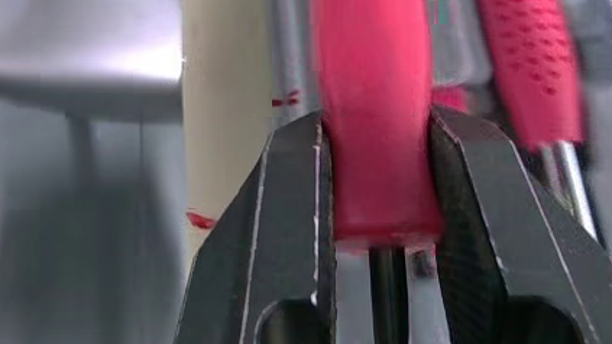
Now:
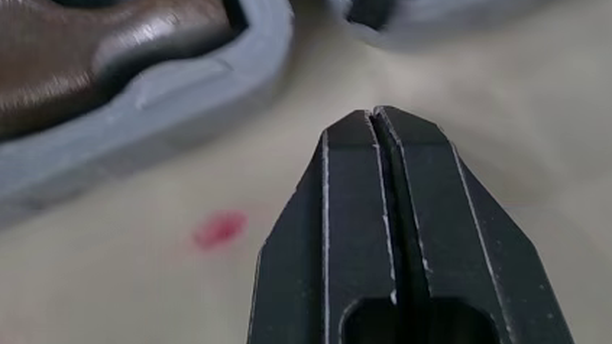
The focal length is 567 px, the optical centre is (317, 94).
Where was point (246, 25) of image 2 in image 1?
out of view
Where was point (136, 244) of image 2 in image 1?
out of view
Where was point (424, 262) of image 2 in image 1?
on the gripper
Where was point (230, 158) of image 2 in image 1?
out of view
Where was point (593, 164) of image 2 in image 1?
out of view
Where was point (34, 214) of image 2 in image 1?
out of view
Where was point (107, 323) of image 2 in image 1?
out of view
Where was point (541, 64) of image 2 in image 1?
out of view
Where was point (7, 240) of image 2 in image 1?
out of view
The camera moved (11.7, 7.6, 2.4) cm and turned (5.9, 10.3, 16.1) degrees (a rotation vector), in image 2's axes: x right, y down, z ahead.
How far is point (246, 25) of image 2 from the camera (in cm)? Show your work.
In image 1: out of view, so can't triangulate
Estimated depth: about 10.2 cm
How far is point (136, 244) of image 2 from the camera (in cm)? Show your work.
In image 1: out of view, so can't triangulate
Estimated depth: about 10.1 cm
